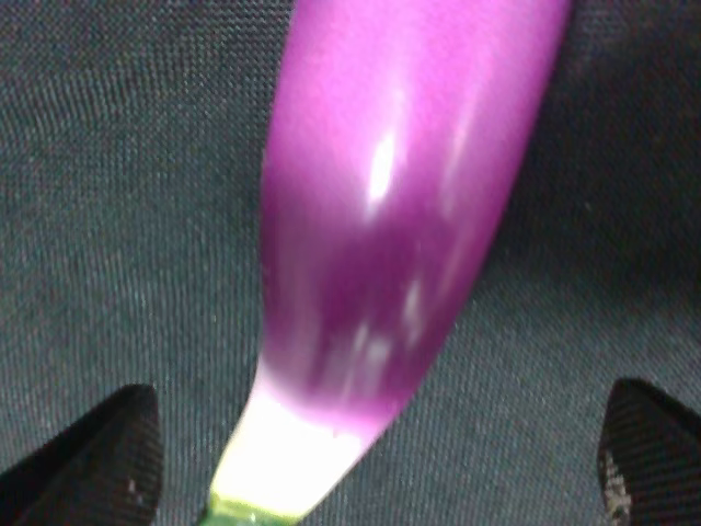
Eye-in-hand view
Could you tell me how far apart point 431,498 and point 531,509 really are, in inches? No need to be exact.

approx. 1 inch

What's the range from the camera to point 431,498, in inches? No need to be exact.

approx. 8 inches

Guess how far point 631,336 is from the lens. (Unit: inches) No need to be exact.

approx. 7 inches

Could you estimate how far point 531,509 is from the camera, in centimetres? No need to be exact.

approx. 20 centimetres

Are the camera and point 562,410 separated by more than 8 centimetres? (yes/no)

yes

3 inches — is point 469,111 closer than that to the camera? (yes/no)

no

